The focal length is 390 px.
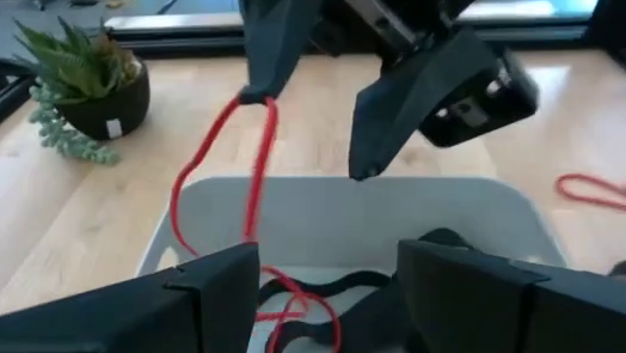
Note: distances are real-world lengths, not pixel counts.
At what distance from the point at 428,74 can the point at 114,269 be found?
0.255m

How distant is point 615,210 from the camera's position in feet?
1.009

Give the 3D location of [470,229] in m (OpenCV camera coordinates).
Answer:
(0.092, 0.031, 0.233)

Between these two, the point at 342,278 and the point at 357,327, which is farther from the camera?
the point at 342,278

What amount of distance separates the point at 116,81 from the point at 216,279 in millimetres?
357

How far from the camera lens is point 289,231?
9.79 inches

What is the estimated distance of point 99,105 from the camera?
362mm

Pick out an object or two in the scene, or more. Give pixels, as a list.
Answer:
- red rubber band (258,177)

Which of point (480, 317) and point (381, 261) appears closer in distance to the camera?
point (480, 317)

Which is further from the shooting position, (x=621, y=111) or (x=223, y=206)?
(x=621, y=111)

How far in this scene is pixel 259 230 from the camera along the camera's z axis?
0.816 ft

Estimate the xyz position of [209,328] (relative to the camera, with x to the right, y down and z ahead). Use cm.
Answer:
(-1.8, 2.6, 6.4)

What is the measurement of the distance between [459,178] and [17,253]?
332 mm

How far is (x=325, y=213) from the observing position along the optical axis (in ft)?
0.781

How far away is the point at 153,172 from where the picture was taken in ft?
1.184

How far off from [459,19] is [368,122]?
0.479 metres

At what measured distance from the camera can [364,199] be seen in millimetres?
230

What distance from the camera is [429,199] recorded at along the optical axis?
0.746 ft
